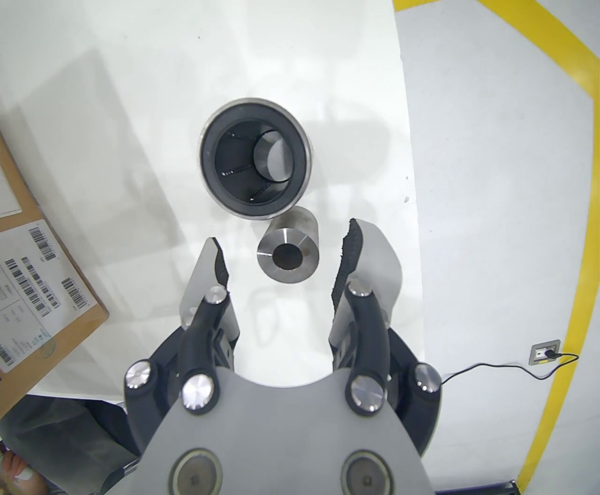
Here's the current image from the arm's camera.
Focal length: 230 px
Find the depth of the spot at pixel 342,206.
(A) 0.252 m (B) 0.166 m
(B)
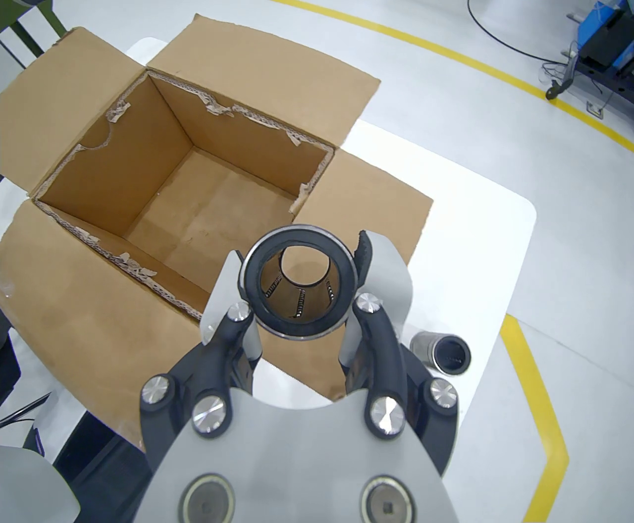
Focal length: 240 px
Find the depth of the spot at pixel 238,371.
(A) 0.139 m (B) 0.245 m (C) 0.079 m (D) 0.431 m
(C)
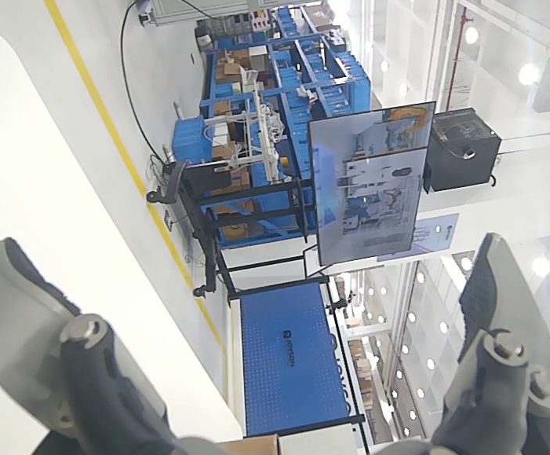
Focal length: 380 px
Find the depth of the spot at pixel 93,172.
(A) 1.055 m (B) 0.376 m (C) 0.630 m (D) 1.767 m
(D)
